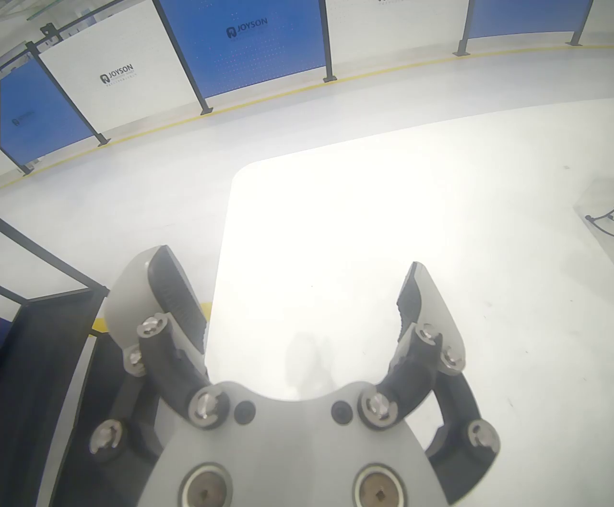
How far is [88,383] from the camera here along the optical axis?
1.026 m

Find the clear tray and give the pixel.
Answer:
(595,206)

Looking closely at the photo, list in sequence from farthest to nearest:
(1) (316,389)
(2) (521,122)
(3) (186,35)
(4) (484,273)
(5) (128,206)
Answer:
(3) (186,35), (5) (128,206), (2) (521,122), (4) (484,273), (1) (316,389)

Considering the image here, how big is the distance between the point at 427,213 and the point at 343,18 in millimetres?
2855

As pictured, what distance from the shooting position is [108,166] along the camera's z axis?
234.2cm

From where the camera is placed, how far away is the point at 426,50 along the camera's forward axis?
233.7 cm

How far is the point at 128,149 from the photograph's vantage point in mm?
2480

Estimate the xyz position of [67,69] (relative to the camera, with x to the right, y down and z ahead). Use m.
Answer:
(-2.326, -1.843, 2.031)

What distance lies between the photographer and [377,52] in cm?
234.0

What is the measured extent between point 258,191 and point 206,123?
2.618m

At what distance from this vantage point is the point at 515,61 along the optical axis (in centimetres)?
202.7

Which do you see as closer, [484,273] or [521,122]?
[484,273]

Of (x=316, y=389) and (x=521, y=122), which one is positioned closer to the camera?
(x=316, y=389)

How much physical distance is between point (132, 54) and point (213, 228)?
214.0 centimetres

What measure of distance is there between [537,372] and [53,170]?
4272 millimetres

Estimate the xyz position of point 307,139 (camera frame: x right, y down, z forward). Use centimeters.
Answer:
(7.1, -90.5, 182.3)

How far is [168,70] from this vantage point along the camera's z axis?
7.259 feet

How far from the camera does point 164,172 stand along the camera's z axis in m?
2.018
